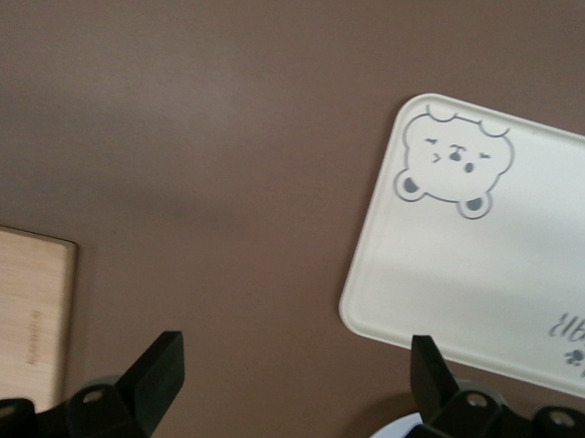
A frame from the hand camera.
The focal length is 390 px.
Prompt: In the direction the fingers point, how far is the tray @ (496,250) ahead of the jaws? Tell me briefly.
Response: The tray @ (496,250): 24.8 cm.

Prompt: does the tool need to go right to center on the tray @ (496,250)
Yes or no?
Response: yes

